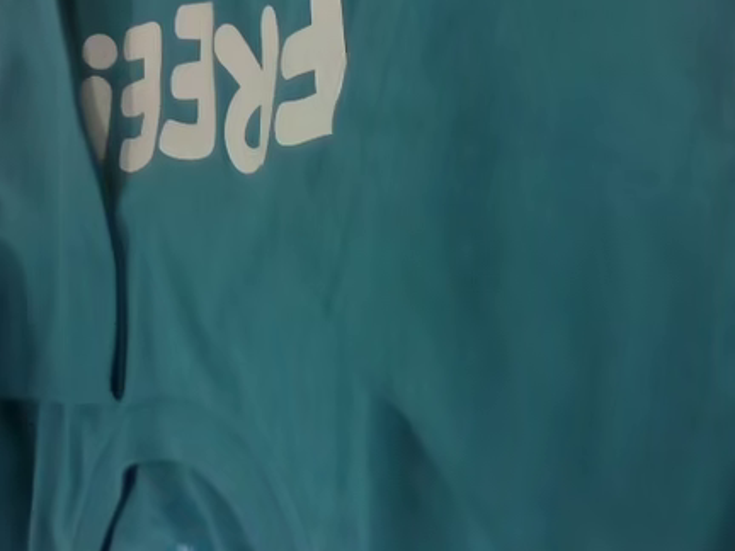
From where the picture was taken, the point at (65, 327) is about forty-three centimetres away.
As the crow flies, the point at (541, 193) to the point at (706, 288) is four centimetres.
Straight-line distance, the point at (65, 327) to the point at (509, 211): twenty-five centimetres.
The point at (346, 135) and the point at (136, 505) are nineteen centimetres apart.
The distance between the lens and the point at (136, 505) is forty centimetres.
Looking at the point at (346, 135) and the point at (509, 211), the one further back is the point at (346, 135).
